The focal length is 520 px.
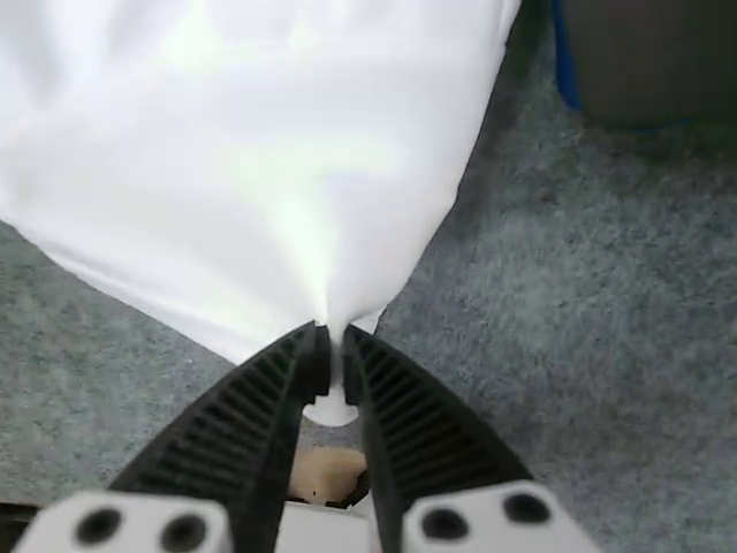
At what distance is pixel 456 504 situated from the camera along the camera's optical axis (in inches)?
3.01

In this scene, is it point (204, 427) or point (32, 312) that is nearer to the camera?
point (204, 427)

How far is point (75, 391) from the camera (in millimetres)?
200

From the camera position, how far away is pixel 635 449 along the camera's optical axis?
0.645ft

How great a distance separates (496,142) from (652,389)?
0.351ft

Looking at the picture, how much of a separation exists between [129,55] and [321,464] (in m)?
0.16

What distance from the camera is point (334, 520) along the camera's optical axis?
0.18 meters

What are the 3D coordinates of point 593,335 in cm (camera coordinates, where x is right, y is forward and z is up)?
(7.6, 17.3, -2.2)

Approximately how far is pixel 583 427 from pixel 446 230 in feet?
0.31

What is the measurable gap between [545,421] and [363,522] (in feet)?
0.24

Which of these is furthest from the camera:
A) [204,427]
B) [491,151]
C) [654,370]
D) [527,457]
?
[527,457]

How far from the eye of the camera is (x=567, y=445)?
0.20 m

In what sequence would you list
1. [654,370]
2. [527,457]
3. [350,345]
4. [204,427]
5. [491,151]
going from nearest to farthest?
[204,427] → [350,345] → [491,151] → [654,370] → [527,457]

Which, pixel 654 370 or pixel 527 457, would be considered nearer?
pixel 654 370

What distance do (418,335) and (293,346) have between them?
2.63 inches

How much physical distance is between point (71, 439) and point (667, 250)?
0.23m

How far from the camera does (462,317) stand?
0.566 feet

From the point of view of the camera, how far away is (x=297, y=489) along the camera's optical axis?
0.22 meters

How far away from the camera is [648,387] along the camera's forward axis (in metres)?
0.18

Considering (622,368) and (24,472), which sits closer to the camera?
(622,368)

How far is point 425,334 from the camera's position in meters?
0.18

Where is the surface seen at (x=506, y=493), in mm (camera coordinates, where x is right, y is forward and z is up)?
(22, 79, -34)

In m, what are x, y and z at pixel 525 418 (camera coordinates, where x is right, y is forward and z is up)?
(0.060, 0.192, -0.055)
